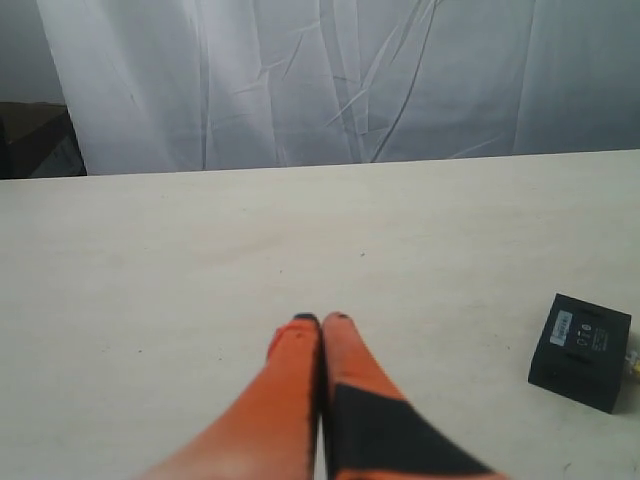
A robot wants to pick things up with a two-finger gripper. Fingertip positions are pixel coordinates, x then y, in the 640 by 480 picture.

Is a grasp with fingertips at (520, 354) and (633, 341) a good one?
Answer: Yes

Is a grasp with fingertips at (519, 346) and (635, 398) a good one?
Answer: Yes

